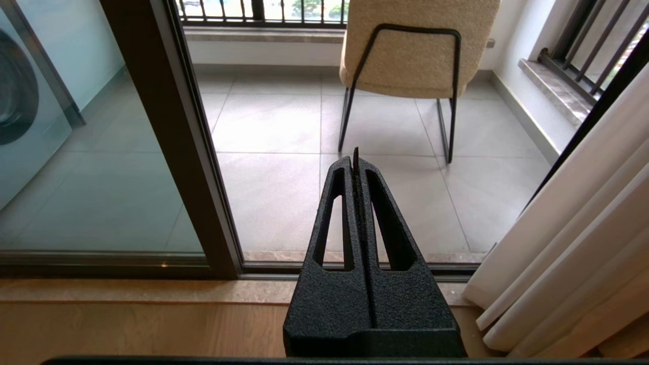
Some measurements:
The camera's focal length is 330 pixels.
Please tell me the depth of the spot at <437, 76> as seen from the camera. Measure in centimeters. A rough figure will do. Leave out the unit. 141
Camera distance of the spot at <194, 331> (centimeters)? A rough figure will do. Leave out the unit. 105
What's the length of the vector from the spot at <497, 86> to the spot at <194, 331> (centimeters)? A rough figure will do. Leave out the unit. 233
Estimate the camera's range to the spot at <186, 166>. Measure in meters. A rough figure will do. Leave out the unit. 0.79
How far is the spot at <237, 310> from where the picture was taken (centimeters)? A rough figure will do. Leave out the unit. 109
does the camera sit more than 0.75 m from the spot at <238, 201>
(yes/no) yes
